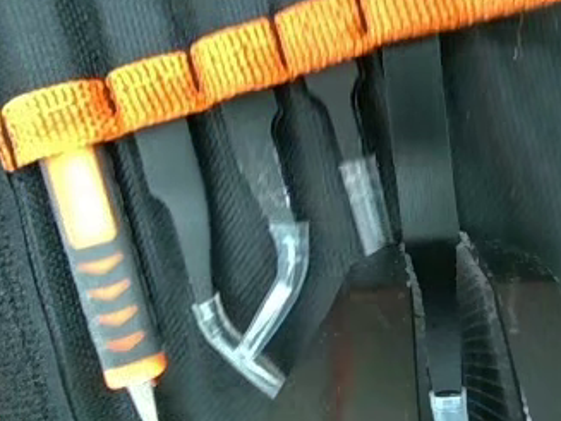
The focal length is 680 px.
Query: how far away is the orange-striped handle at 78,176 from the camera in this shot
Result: Depth: 10.2 centimeters.
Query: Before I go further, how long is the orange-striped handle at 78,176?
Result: It comes to about 3.7 centimeters.
